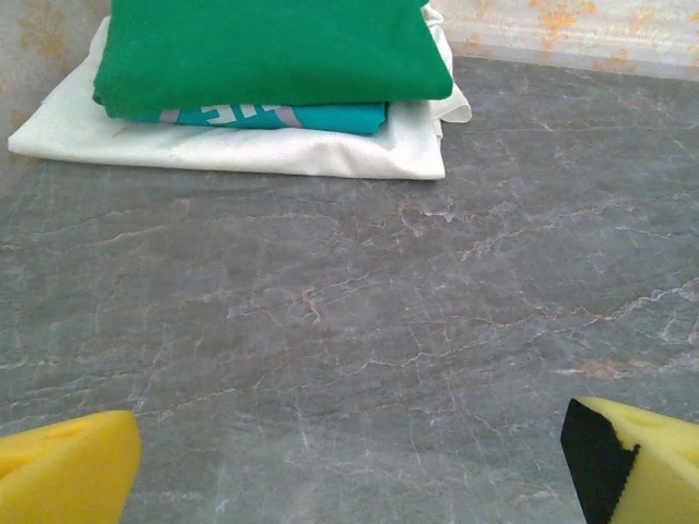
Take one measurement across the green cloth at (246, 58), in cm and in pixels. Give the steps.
Physical size ≈ 22.7 cm
Opposite edges: (103, 58), (441, 58)
Apparent size = 441 − 103 = 338 px
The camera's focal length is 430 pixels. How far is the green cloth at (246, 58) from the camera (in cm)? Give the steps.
Distance = focal length × physical size ÷ apparent size = 430 × 22.7 ÷ 338 = 28.9 cm
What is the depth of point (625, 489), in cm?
7.4
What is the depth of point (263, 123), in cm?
30.5
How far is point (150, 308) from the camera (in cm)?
23.7
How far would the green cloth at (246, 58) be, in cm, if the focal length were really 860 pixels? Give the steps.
Distance = focal length × physical size ÷ apparent size = 860 × 22.7 ÷ 338 = 57.8 cm
